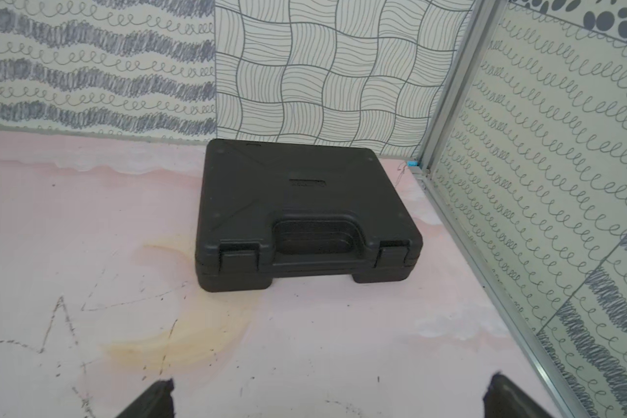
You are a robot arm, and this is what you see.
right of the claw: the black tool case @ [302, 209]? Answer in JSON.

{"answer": false}

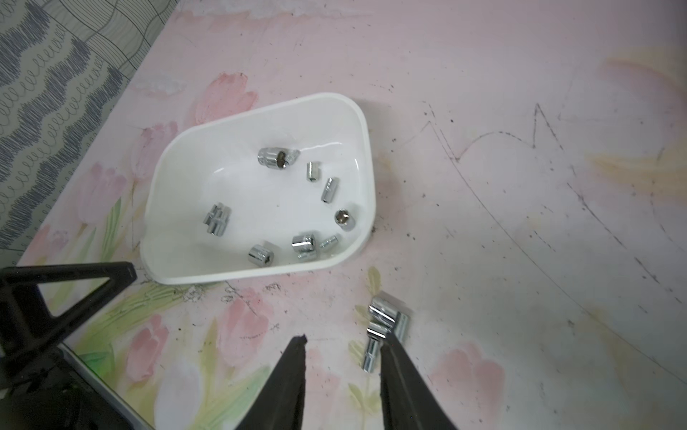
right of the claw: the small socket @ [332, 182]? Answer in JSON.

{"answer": false}

